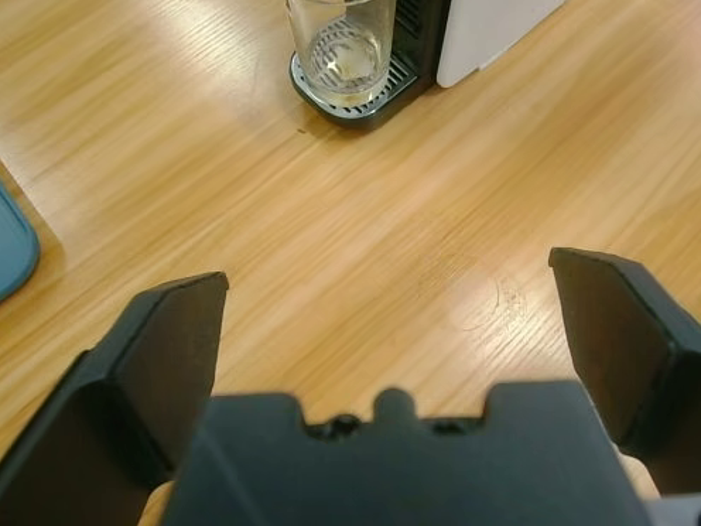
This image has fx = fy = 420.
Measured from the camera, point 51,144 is 35.1 cm away.
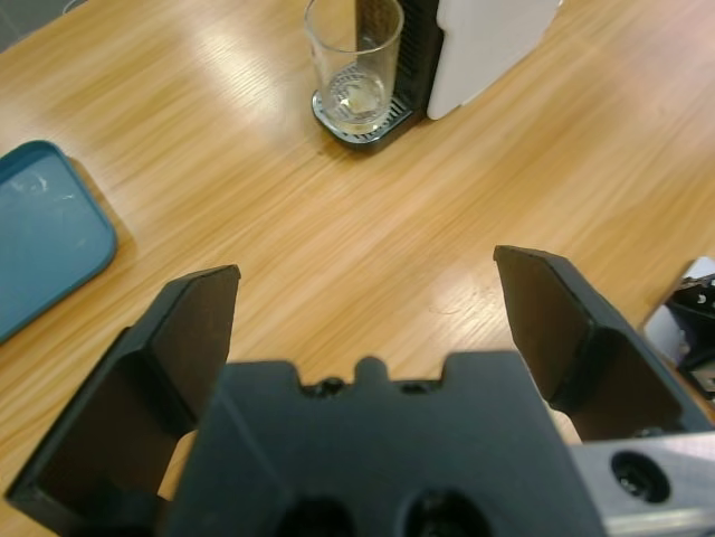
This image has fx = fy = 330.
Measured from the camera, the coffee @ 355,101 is 27.9 cm away.
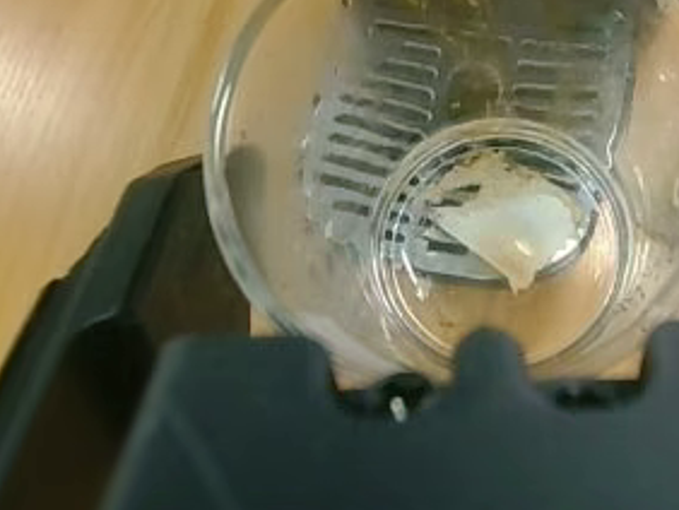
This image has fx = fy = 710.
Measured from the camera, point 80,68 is 25.4 cm away.
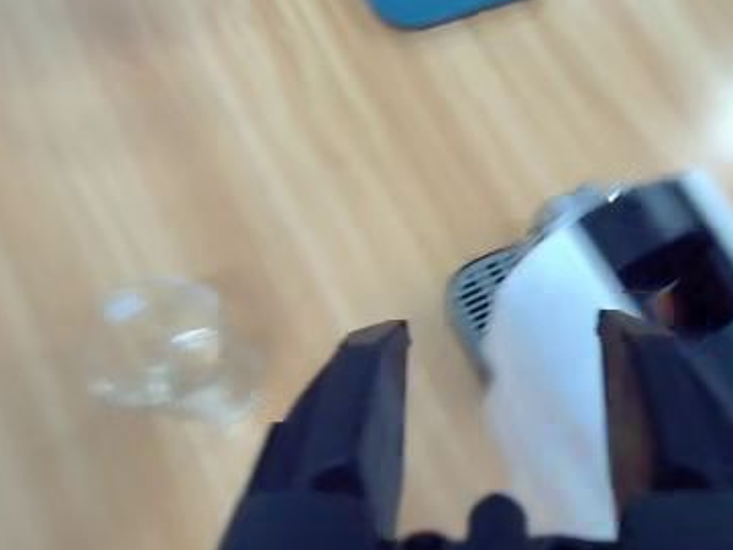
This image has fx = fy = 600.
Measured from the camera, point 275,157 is 49.1 cm away.
